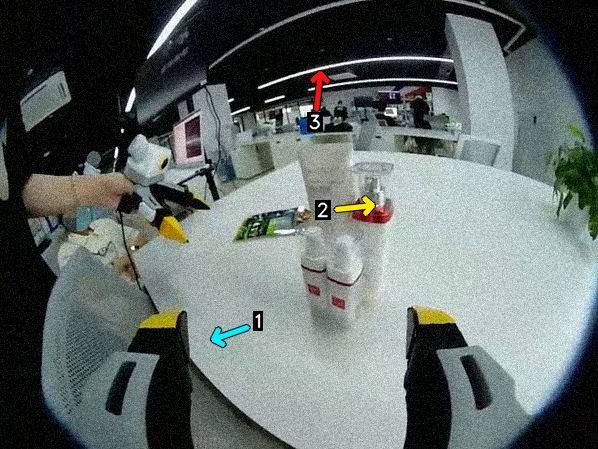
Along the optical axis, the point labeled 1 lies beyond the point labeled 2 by four centimetres.
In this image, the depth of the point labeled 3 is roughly four hundred forty-four centimetres.
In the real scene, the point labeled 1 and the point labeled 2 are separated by twenty-five centimetres, point to point.
